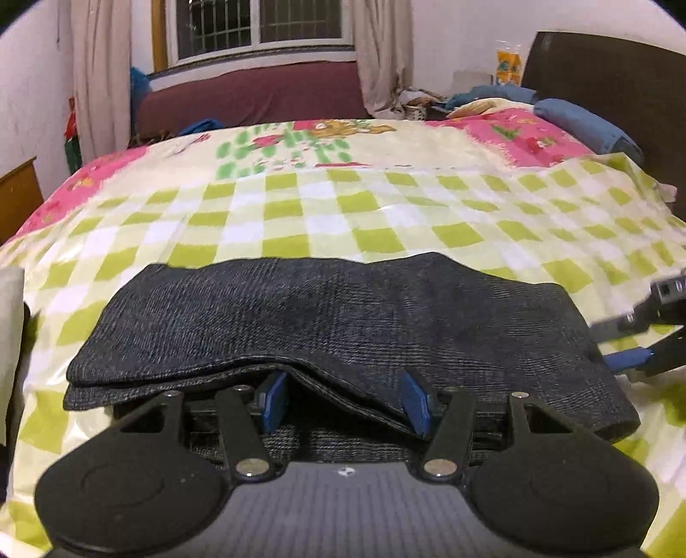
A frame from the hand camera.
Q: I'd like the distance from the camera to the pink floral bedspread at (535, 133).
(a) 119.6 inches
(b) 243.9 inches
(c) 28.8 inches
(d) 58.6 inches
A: (c)
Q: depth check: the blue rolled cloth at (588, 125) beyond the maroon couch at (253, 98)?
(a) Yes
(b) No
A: (b)
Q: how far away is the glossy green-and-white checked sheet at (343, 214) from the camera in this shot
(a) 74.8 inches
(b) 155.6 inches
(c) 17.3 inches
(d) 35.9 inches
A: (c)
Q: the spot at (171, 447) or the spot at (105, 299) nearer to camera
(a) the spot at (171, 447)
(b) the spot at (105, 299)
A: (a)
